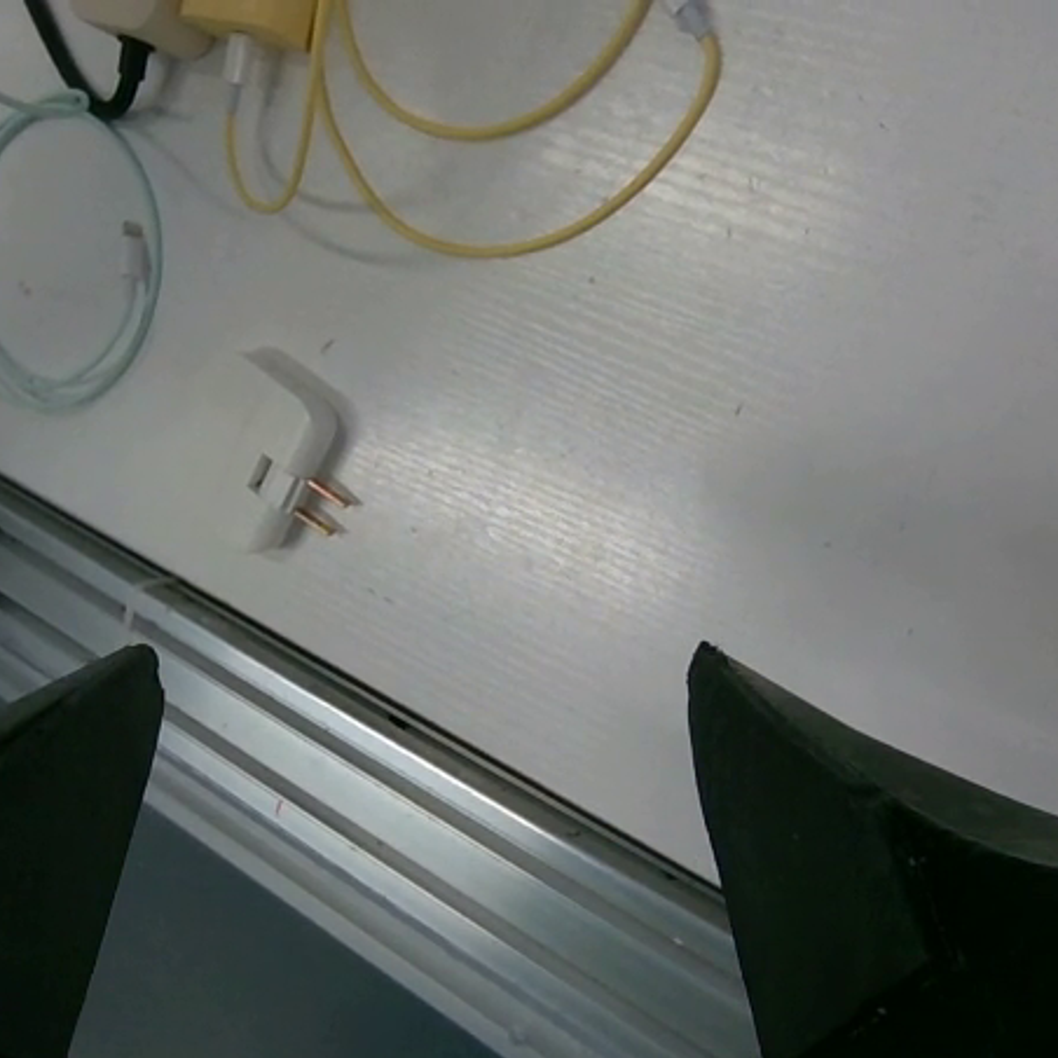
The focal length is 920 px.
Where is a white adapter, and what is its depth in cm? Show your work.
Location: (270, 410)
Endpoints: (249, 353), (291, 533)
Apparent span = sqrt((291 - 249)^2 + (533 - 353)^2) = 185 px
Physical span ≈ 6.6 cm
Distance = focal length * physical span / apparent span = 920 * 6.6 / 185 = 32.8 cm
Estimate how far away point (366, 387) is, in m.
0.322
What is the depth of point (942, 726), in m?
0.247
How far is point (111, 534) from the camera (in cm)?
39.4
